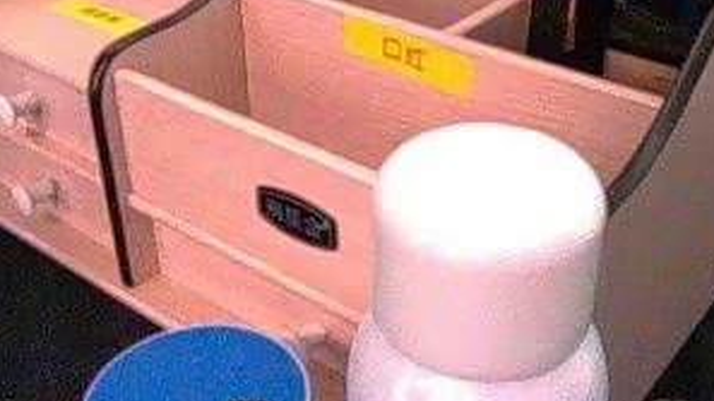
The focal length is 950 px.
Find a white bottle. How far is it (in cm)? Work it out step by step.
Location: (477, 378)
Endpoints: (349, 377), (604, 374)
Size in pixels = √((604 - 349)² + (377 - 374)²) = 255 px
True size ≈ 4.1 cm
Depth = focal length · true size / size in pixels = 950 · 4.1 / 255 = 15.3 cm
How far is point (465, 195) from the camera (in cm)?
13.7
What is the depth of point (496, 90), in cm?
27.9
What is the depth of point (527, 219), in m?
0.133
